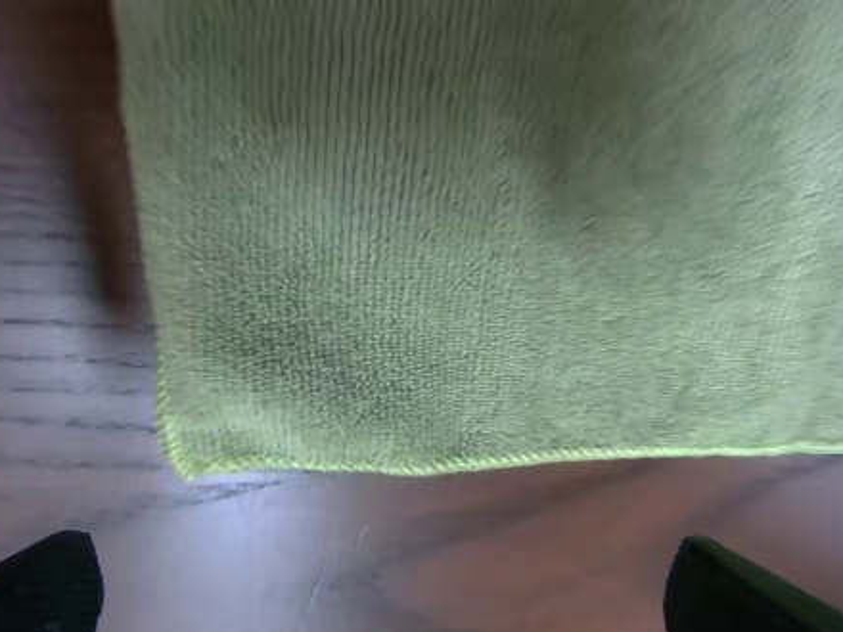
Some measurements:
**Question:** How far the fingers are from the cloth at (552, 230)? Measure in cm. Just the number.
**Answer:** 8.4

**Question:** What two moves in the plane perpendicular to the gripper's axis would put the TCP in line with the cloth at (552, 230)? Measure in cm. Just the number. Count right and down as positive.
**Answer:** [4.0, -3.4]

